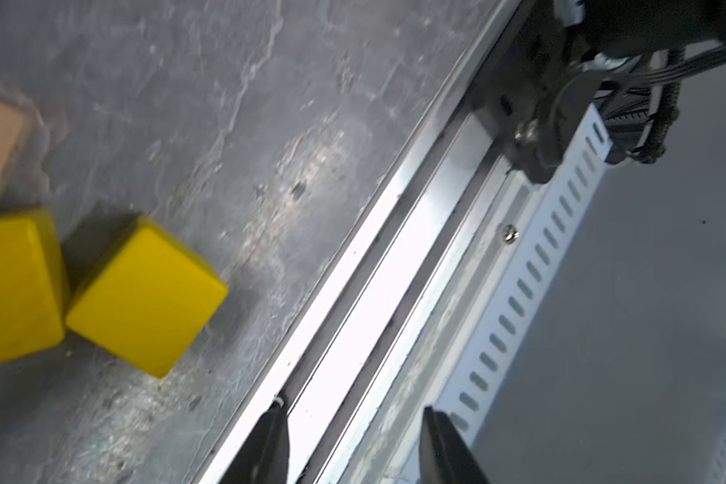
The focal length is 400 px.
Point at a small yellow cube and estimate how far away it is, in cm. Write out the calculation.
Pixel: (150, 296)
Edges: (99, 266), (194, 337)
Size in pixels = sqrt((194 - 99)^2 + (337 - 266)^2) = 119 px
Real size: about 3.0 cm
Depth = focal length * real size / size in pixels = 400 * 3.0 / 119 = 10.1 cm
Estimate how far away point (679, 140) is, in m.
0.307
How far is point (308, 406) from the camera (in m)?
0.166
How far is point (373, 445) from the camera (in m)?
0.180
